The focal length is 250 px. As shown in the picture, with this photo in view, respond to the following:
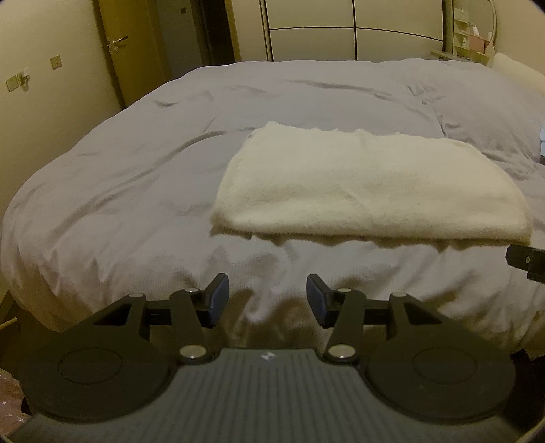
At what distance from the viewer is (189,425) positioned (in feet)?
0.119

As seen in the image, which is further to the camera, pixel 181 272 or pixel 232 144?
pixel 232 144

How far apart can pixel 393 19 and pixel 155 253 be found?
221.5 cm

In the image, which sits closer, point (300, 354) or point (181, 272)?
point (300, 354)

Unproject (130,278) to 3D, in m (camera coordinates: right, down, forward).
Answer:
(-0.164, 0.068, 0.261)

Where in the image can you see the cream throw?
(368, 191)

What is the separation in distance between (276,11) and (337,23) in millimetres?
479

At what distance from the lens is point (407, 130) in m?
0.475

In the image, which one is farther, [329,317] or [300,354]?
[329,317]

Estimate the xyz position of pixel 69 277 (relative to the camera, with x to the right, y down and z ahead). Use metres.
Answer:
(-0.283, 0.081, 0.269)

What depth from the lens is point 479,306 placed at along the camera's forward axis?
0.180 metres

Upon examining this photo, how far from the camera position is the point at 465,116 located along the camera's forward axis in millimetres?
487

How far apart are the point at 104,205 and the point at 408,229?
0.468 m

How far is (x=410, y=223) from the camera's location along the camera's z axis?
239mm

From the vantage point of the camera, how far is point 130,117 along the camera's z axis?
70.9 cm

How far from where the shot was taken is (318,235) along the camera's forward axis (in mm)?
272

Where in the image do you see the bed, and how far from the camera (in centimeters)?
(136, 191), 40.9 centimeters

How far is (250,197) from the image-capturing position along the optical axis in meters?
0.274

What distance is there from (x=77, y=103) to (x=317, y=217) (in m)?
1.736
